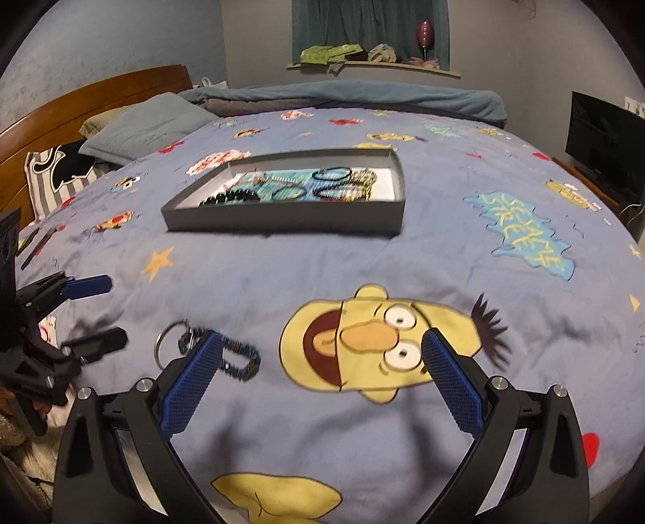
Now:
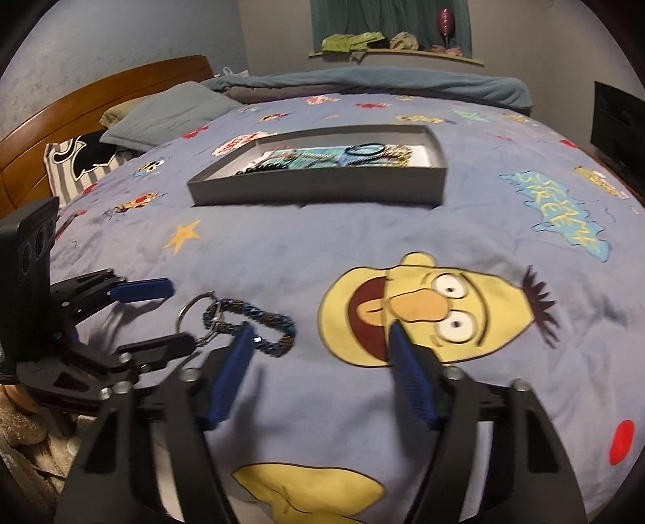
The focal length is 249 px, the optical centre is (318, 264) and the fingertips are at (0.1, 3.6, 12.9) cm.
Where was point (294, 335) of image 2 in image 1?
[259, 362]
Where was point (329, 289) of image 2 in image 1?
[289, 321]
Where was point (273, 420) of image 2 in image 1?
[244, 436]
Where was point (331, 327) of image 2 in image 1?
[290, 356]
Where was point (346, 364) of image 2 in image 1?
[304, 389]
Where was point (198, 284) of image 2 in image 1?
[172, 312]
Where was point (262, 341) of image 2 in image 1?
[231, 367]
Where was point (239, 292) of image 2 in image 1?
[210, 321]
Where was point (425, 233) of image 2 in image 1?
[380, 266]
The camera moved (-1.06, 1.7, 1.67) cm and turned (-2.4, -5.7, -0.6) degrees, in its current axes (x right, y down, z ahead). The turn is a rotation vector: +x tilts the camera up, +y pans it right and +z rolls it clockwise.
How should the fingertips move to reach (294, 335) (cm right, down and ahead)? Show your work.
Same point in image 1: (259, 362)
Lens distortion: too large to triangulate
Estimated depth ≈ 14.3 cm
Right of the camera = (x - centre x) · depth / focal length = (294 - 318) · 14.3 / 249 = -1.4 cm
Down from the camera = (y - centre y) · depth / focal length = (335 - 264) · 14.3 / 249 = 4.1 cm
Offset = (right, down, depth) - fingertips = (-1.4, 4.1, 14.3) - (0.1, 3.6, 12.9) = (-1.5, 0.5, 1.4) cm
Between the fingers? maybe
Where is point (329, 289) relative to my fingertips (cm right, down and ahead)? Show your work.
Same point in image 1: (289, 321)
Lens distortion: small
With the camera's turn undone = (289, 321) rotated by (2.4, 5.7, 0.6) degrees = (314, 310)
Disparity in y = 310 - 289 = 21 px
Pixels from centre = 310 - 264 = 46 px
Depth = (focal length · move down - pixels from centre · move ahead) / disparity = (249 · 1.7 - 46 · 1.67) / 21 = (423.3 - 76.82) / 21 = 346.48 / 21 = 16.5 cm
Right of the camera = (x - centre x) · depth / focal length = (329 - 318) · 16.5 / 249 = 0.7 cm
Down from the camera = (y - centre y) · depth / focal length = (289 - 264) · 16.5 / 249 = 1.7 cm
Offset = (right, down, depth) - fingertips = (0.7, 1.7, 16.5) - (0.1, 3.6, 12.9) = (0.6, -1.9, 3.6) cm
Between the fingers? no
